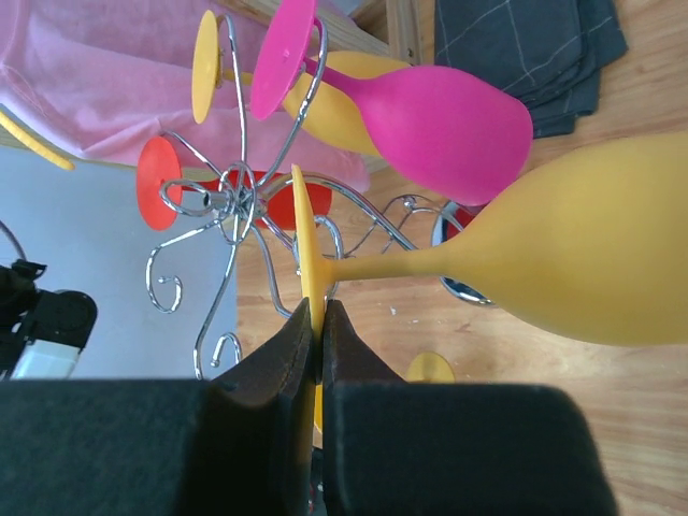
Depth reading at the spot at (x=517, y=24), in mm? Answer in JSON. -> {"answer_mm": 451}
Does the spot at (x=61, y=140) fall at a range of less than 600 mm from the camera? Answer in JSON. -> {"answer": true}
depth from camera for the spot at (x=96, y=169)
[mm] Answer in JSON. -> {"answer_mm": 855}
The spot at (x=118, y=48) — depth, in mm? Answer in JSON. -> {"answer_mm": 361}
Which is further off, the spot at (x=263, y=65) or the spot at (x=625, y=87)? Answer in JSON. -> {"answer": "spot at (x=625, y=87)"}
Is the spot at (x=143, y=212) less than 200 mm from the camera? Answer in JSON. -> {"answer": false}
